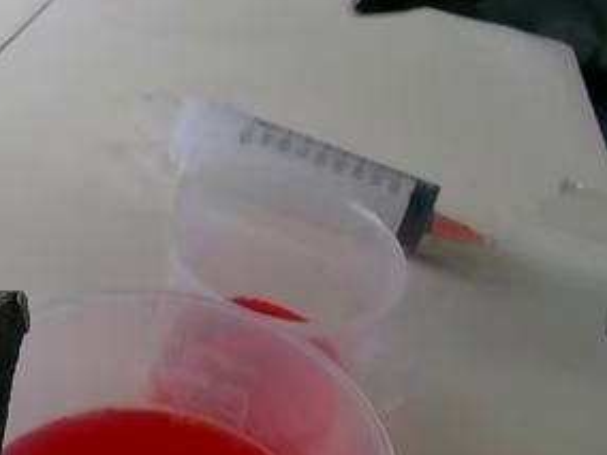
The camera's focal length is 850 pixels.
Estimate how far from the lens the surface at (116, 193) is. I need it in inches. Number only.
15.7
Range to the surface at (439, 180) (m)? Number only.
0.484
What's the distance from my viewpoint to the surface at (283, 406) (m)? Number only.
0.200
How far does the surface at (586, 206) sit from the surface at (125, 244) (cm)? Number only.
28.0
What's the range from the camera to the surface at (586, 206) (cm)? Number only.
50.6
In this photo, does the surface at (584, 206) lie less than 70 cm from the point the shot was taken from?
Yep.
